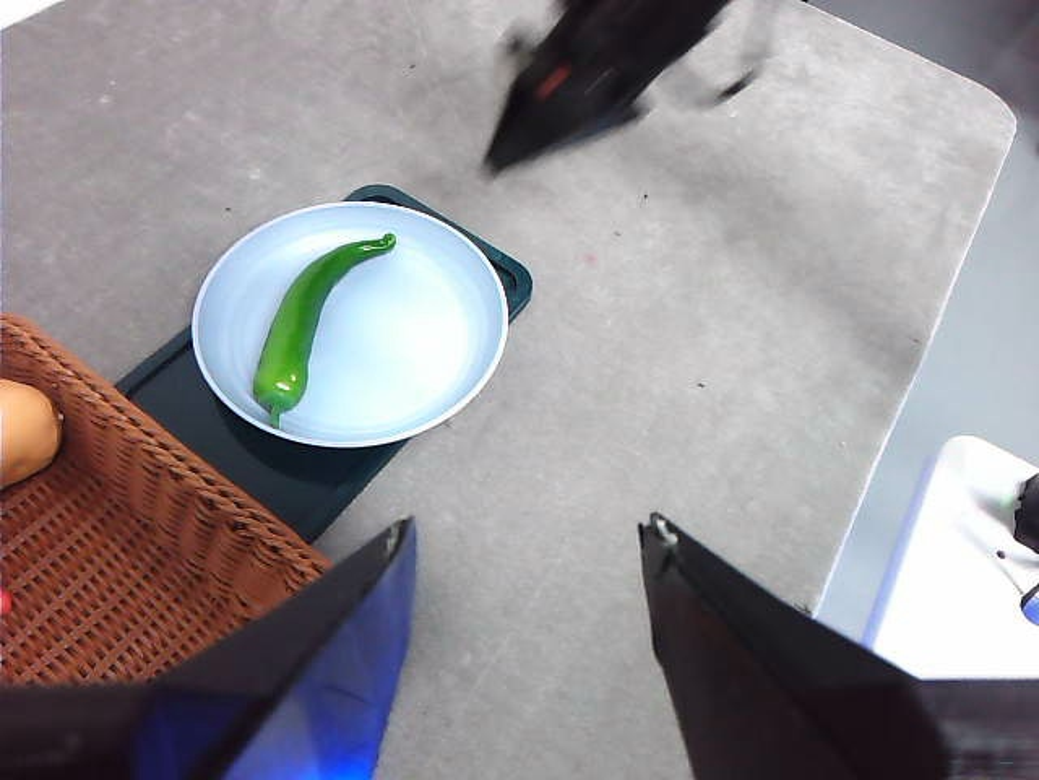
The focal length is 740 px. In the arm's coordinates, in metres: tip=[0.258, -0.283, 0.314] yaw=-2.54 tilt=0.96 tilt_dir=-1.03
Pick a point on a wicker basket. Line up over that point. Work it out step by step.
Wicker basket: at (138, 559)
Going straight down, the gripper lands at: (484, 774)
Error right in the picture ≈ -0.191 m
Error up in the picture ≈ 0.101 m
Picture right, in the arm's axes = (cos(yaw), sin(yaw)) = (cos(-2.54), sin(-2.54)) = (-0.824, -0.566)
Picture up, in the arm's axes = (-sin(yaw), cos(yaw)) = (0.566, -0.824)
Move = error right × picture right + error up × picture up = -0.191 × (-0.824, -0.566) + 0.101 × (0.566, -0.824) = (0.215, 0.025) m
Goal = tip + move = (0.258, -0.283) + (0.215, 0.025) = (0.473, -0.258) m
Distance to move = √(0.215² + 0.025²) = 0.216 m
Lined up before the move (within 0.02 m)? 0.216 ≥ 0.02, so no
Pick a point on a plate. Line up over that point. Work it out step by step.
Plate: at (413, 329)
Going straight down, the gripper lands at: (484, 774)
Error right in the picture ≈ -0.058 m
Error up in the picture ≈ 0.271 m
Picture right, in the arm's axes = (cos(yaw), sin(yaw)) = (cos(-2.54), sin(-2.54)) = (-0.824, -0.566)
Picture up, in the arm's axes = (-sin(yaw), cos(yaw)) = (0.566, -0.824)
Move = error right × picture right + error up × picture up = -0.058 × (-0.824, -0.566) + 0.271 × (0.566, -0.824) = (0.201, -0.190) m
Goal = tip + move = (0.258, -0.283) + (0.201, -0.190) = (0.459, -0.473) m
Distance to move = √(0.201² + (-0.190)²) = 0.277 m
Lined up before the move (within 0.02 m)? 0.277 ≥ 0.02, so no
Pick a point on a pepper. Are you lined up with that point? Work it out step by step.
Pepper: at (280, 382)
Going straight down, the gripper lands at: (484, 774)
Error right in the picture ≈ -0.131 m
Error up in the picture ≈ 0.208 m
Picture right, in the arm's axes = (cos(yaw), sin(yaw)) = (cos(-2.54), sin(-2.54)) = (-0.824, -0.566)
Picture up, in the arm's axes = (-sin(yaw), cos(yaw)) = (0.566, -0.824)
Move = error right × picture right + error up × picture up = -0.131 × (-0.824, -0.566) + 0.208 × (0.566, -0.824) = (0.226, -0.097) m
Goal = tip + move = (0.258, -0.283) + (0.226, -0.097) = (0.484, -0.380) m
Distance to move = √(0.226² + (-0.097)²) = 0.246 m
Lined up (within 0.02 m)? 0.246 ≥ 0.02, so no
